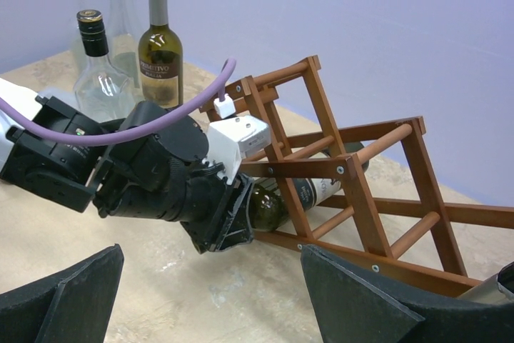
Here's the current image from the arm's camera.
The wine bottle near [103, 88] lies roughly 0.333m from the fingertips.
The along-axis distance from the fingertips to the label near [159, 74] works out to 0.412m.
From the hand's current position, the rack near [252, 92] is to the right.
The forward offset of the rack near [252, 92] from the gripper's fingertips along the tool axis is 0.246m.
